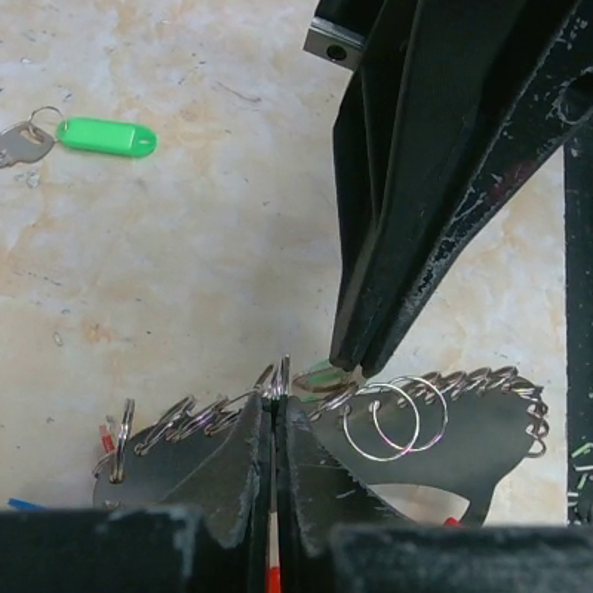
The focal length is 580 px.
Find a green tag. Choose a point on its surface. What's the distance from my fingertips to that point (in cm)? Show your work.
Where the fingertips would meet: pixel (276, 412), depth ≈ 14.9 cm
Green tag: pixel (79, 132), depth ≈ 28.3 cm
Forward = object depth − fingertip depth = 28.3 − 14.9 = 13.4 cm
Right of the fingertips ≈ -9.6 cm
Down from the fingertips ≈ -12.0 cm
Straight-line distance = √(forward² + right² + down²) = √(13.4² + (-9.6)² + (-12.0)²) = 20.4 cm
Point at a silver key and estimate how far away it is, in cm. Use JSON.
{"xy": [22, 143], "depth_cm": 28.2}
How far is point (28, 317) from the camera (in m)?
0.240
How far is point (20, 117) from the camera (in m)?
0.289
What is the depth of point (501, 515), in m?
0.230
